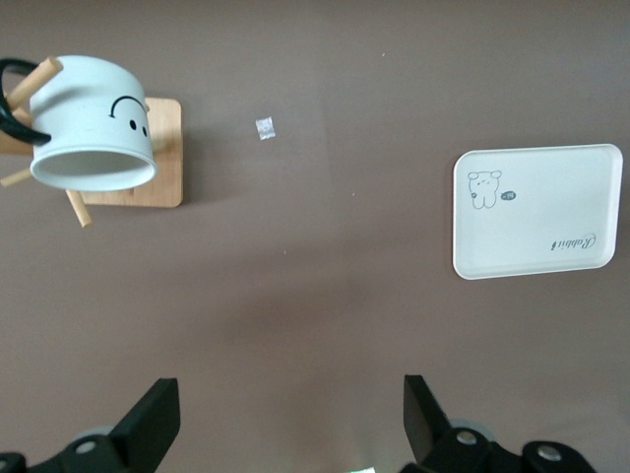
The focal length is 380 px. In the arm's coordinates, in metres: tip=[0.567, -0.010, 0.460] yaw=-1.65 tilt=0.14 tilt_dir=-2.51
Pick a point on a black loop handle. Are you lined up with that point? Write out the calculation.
Black loop handle: at (12, 127)
Spot straight below the gripper: (285, 224)
Error right in the picture ≈ -0.188 m
Error up in the picture ≈ 0.121 m
Picture right, in the arm's axes = (cos(yaw), sin(yaw)) = (cos(-1.65), sin(-1.65)) = (-0.079, -0.997)
Picture up, in the arm's axes = (-sin(yaw), cos(yaw)) = (0.997, -0.079)
Move = error right × picture right + error up × picture up = -0.188 × (-0.079, -0.997) + 0.121 × (0.997, -0.079) = (0.135, 0.178) m
New position = tip + move = (0.567, -0.010) + (0.135, 0.178) = (0.702, 0.168) m
Length of the move = √(0.135² + 0.178²) = 0.223 m
Lined up (within 0.02 m)? 0.223 ≥ 0.02, so no
